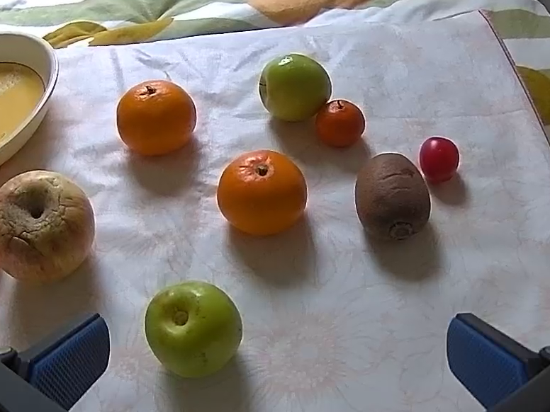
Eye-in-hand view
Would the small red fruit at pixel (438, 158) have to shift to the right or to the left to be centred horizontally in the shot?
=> left
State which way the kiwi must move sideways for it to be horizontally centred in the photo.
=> left
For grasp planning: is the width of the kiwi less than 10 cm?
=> yes
